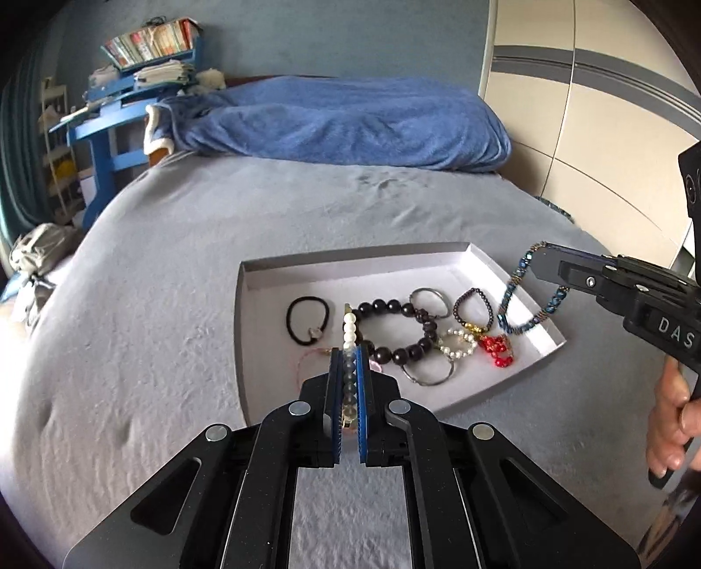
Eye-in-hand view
distance camera to point (201, 388) (millimetres): 179
depth of point (582, 304) (millimetres): 319
sensor-to-point (200, 107) distance (millimetres): 736
camera range to point (223, 280) (millimetres): 283
point (242, 278) camera distance (millimetres): 244
depth to point (551, 189) (millimetres): 1149
